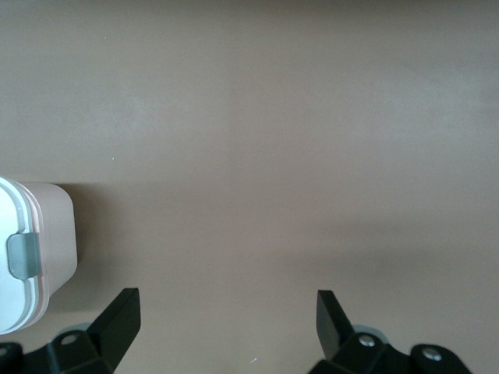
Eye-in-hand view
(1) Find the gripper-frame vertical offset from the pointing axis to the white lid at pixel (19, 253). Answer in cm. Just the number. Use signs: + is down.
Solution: 6.2
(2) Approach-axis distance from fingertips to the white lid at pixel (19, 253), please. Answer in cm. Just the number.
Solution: 25.4
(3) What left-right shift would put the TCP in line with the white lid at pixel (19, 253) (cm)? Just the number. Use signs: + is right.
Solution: -31.3
